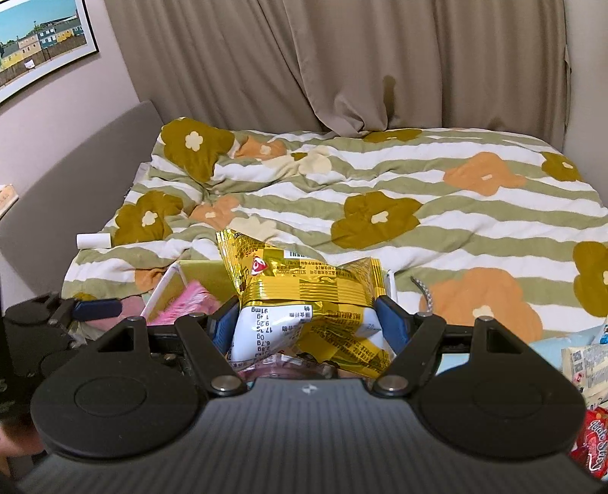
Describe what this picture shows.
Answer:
A black gripper holds a shiny gold snack packet above an open box, with a bed covered in a flowered, striped quilt behind it.
camera to the spot at pixel (x=151, y=109) distance pls
Use mm.
Answer:
About 1236mm from the camera.
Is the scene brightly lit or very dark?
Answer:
Fairly bright, indoor lighting
What distance is the box seen at (x=198, y=272) from the camera at (mm)?
Answer:
308mm.
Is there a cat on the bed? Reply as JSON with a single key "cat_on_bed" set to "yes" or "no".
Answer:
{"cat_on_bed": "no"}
